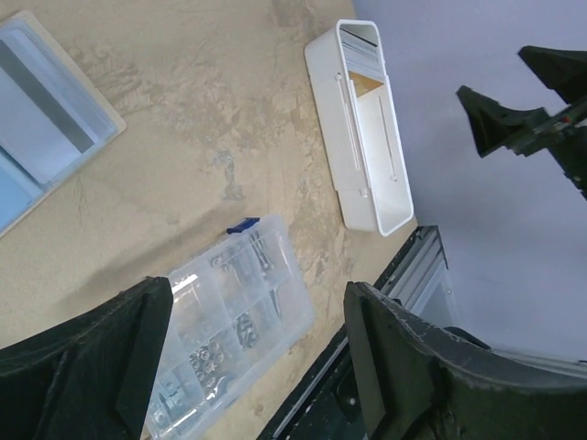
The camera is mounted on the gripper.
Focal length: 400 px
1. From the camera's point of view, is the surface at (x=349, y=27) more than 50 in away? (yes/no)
no
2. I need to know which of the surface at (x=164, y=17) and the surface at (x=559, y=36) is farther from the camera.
The surface at (x=559, y=36) is the farther one.
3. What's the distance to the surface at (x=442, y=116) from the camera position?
26.0 in.
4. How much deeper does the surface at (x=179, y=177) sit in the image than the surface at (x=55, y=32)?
Approximately 3.0 in.
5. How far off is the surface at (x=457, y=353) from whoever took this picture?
Roughly 3.2 in from the viewpoint.
